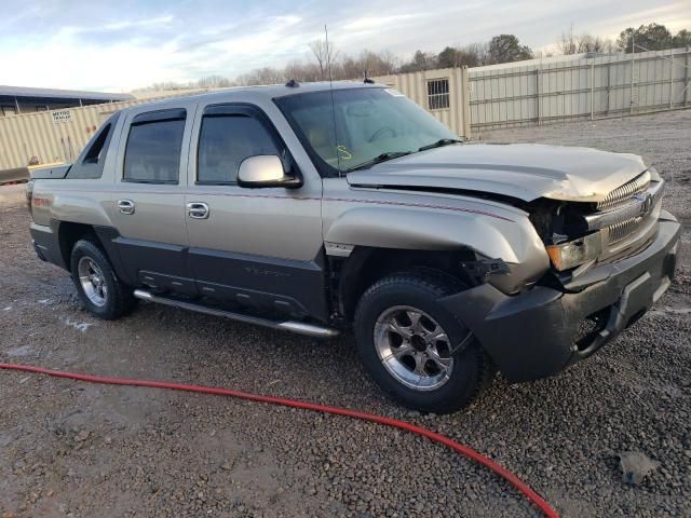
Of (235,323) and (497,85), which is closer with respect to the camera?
(235,323)

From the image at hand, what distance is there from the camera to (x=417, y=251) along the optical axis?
3.25 metres

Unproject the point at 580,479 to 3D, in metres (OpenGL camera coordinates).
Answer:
(1.09, -1.02, -2.70)

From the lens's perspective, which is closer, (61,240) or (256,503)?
(256,503)

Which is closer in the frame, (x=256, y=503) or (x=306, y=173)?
(x=256, y=503)

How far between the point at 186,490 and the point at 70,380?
1.95 metres

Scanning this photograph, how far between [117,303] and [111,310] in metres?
0.11

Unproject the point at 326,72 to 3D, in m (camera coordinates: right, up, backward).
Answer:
(-0.14, 1.37, -4.30)

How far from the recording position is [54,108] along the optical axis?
3494cm

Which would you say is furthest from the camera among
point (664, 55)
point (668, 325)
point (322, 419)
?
point (664, 55)

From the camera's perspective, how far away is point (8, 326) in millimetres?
5762

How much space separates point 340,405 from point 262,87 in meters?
2.23

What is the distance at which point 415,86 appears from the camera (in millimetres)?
19719

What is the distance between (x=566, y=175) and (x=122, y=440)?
9.55 feet

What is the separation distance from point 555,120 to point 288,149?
2668cm

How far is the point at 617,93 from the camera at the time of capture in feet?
89.8

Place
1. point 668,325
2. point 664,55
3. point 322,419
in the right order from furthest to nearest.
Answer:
point 664,55
point 668,325
point 322,419

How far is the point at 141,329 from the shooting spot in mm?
5320

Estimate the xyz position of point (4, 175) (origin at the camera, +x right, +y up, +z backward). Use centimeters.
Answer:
(-1282, 315, -2194)

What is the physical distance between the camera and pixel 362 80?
16.2 ft

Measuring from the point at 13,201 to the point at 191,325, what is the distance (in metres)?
14.4

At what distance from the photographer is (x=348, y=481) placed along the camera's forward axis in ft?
9.45

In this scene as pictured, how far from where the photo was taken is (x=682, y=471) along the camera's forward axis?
8.73ft
